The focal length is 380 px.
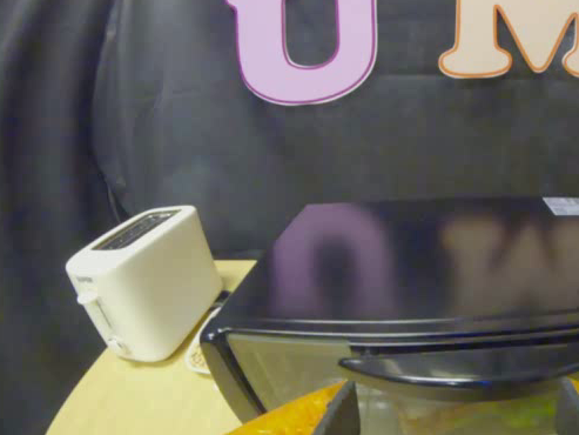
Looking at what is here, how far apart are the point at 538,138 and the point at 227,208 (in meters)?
0.59

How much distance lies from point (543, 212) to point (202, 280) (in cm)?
43.4

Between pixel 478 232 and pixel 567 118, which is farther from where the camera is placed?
pixel 567 118

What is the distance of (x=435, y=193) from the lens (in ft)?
2.03

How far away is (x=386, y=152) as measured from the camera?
2.021 feet

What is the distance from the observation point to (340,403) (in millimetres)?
123

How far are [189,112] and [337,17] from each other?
0.33 metres

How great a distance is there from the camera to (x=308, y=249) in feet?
0.89

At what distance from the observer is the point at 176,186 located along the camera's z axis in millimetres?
783

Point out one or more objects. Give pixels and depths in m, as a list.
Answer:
- black toaster oven (466,269): 0.202 m
- curved black handle (480,366): 0.134 m
- white pop-up toaster (143,280): 0.420 m

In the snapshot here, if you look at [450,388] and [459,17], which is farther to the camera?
[459,17]

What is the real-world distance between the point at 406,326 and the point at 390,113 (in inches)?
19.83

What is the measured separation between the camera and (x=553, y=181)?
54.6cm

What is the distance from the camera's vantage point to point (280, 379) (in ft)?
0.63

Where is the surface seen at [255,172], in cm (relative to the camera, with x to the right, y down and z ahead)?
(-6.7, -9.3, 71.3)

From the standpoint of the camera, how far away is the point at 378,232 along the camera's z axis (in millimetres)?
284

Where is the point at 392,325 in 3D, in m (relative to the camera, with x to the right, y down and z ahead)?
(0.045, 0.057, 0.166)

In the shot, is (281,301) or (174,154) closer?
(281,301)
